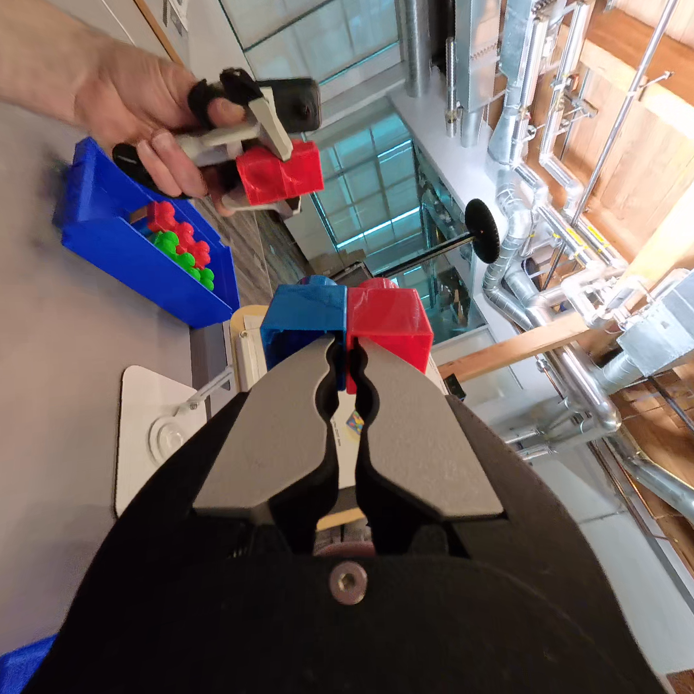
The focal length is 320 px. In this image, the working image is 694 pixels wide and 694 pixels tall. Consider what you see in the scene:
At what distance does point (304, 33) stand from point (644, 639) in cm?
791.4

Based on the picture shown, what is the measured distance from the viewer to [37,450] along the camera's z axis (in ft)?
1.035

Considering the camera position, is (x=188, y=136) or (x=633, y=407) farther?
(x=633, y=407)

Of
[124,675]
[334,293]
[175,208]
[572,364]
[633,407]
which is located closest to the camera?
[124,675]

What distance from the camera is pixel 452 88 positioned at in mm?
3622

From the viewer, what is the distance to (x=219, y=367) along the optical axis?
2.312 ft

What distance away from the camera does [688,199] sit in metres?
1.774

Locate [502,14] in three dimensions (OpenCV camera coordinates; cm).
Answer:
(140.0, -299.6, 301.8)

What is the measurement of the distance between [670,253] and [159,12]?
3.037 metres

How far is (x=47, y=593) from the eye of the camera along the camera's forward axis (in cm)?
27.6

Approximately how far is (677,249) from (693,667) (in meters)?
4.018

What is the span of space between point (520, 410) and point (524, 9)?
3.513 meters

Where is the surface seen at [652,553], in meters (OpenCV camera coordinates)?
(3.258, 2.219, 3.329)

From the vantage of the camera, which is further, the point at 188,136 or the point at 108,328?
the point at 108,328

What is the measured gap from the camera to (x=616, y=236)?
295.7cm

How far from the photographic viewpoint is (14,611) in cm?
25.3

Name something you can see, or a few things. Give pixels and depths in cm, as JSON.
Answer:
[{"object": "blue block", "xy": [304, 307], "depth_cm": 13.2}, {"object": "red block", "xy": [387, 311], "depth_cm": 13.5}, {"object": "blue bin", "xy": [130, 262], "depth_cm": 49.0}]

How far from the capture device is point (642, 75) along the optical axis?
6.226 ft
